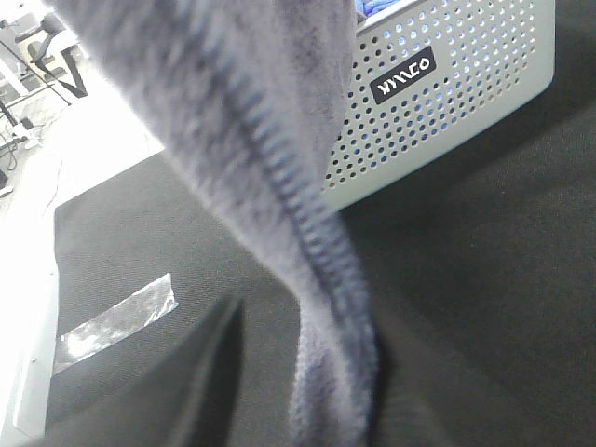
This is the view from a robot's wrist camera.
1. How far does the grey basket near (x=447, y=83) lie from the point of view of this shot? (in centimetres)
37.5 cm
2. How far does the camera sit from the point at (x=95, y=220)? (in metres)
0.589 m
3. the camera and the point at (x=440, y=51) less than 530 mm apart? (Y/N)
Y
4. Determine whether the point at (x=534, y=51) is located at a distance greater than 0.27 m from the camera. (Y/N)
Y
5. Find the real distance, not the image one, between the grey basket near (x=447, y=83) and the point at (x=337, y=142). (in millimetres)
101 mm
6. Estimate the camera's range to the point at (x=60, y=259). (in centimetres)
55.4 cm
